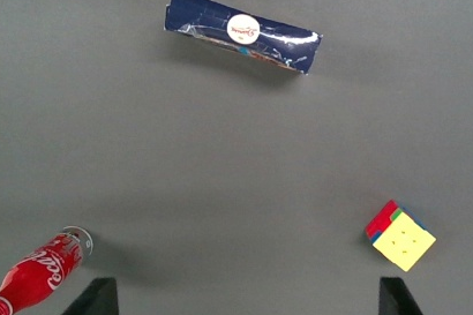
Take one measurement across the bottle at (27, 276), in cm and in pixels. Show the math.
Real size ~ 4.9 cm
Edges: (16, 265), (47, 296)
Size in the image = sqrt((47 - 16)**2 + (296 - 265)**2) = 44 px
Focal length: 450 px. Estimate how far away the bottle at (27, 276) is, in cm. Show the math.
Depth = focal length * real size / size in the image = 450 * 4.9 / 44 = 50.1 cm
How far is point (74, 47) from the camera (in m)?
0.570
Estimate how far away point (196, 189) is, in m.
0.597
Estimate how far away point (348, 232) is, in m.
0.605
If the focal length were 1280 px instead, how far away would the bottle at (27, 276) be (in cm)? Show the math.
Depth = focal length * real size / size in the image = 1280 * 4.9 / 44 = 142.5 cm
